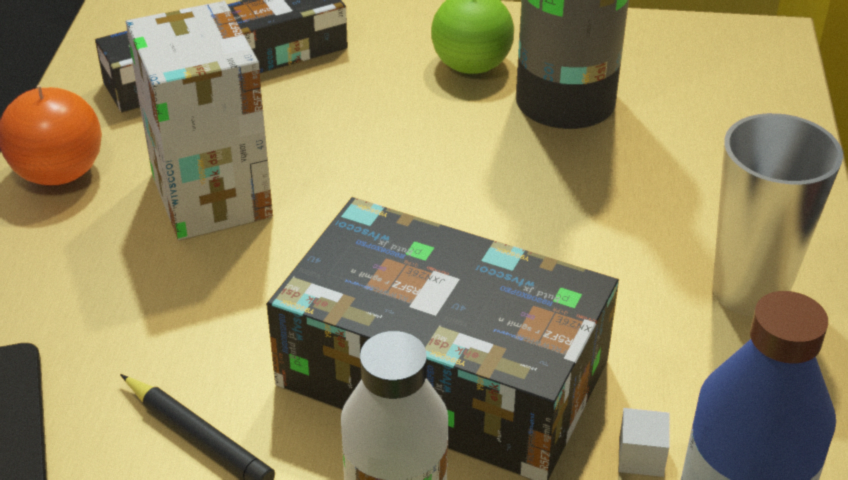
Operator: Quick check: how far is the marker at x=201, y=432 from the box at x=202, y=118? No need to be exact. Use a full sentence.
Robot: A string stretched from the marker at x=201, y=432 to the box at x=202, y=118 would measure 202 millimeters.
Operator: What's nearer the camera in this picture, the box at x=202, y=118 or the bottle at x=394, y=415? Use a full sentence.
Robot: In the comparison between the box at x=202, y=118 and the bottle at x=394, y=415, the closer to the camera is the bottle.
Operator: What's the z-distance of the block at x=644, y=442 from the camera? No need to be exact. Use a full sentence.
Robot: From the viewpoint of this photo, the block at x=644, y=442 is 708 millimeters away.
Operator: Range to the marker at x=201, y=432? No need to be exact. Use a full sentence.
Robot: The camera sees the marker at x=201, y=432 at a depth of 728 millimeters.
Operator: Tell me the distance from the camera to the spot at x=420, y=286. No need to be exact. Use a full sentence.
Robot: From where the picture was taken, the spot at x=420, y=286 is about 736 millimeters away.
